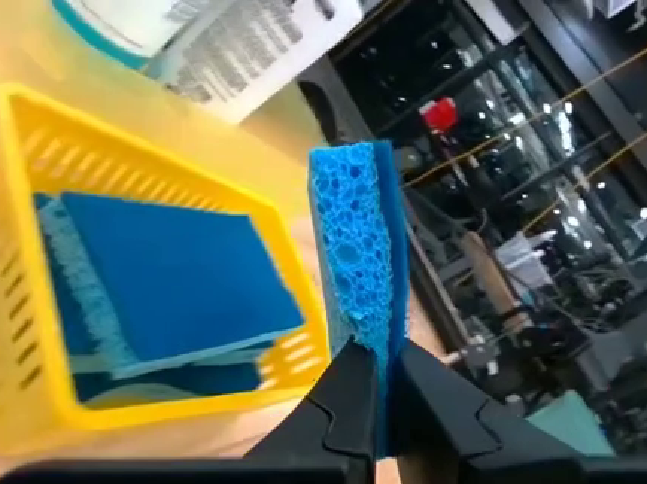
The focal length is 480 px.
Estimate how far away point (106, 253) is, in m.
0.157
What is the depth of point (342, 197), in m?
0.093
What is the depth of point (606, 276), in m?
1.841
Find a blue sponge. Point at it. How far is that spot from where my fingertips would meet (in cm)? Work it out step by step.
Where the fingertips would meet: at (386, 357), depth ≈ 11.0 cm
Blue sponge: at (354, 180), depth ≈ 9.3 cm
Ahead = object depth - fingertip depth = 9.3 - 11.0 = -1.7 cm
Right of the fingertips ≈ -0.8 cm
Down from the fingertips ≈ -3.7 cm
Straight-line distance = sqrt(ahead^2 + right^2 + down^2) = sqrt((-1.7)^2 + (-0.8)^2 + (-3.7)^2) = 4.1 cm
